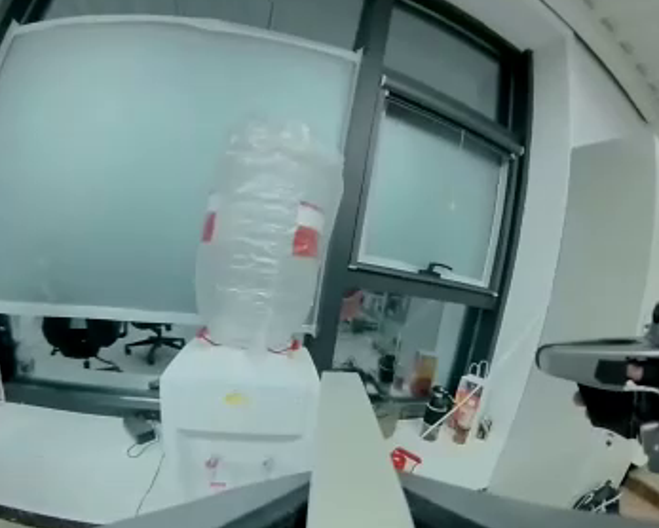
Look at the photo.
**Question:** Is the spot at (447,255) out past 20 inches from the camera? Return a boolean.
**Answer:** true

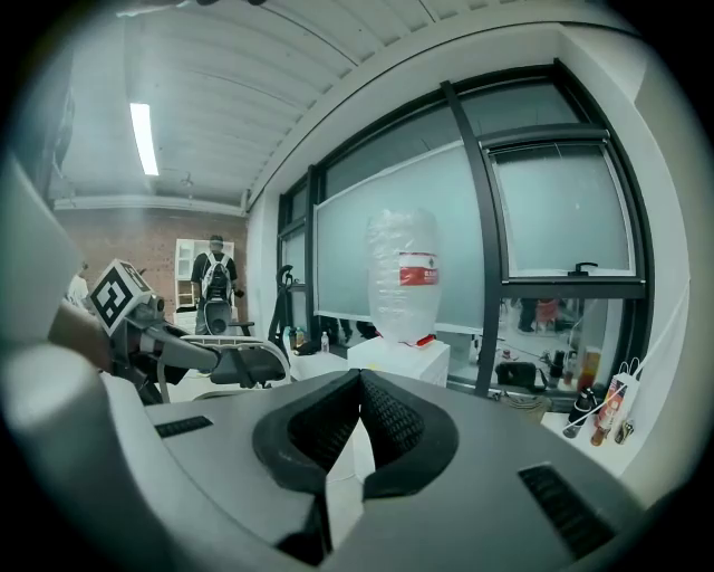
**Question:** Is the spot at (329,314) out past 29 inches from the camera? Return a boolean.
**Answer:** true

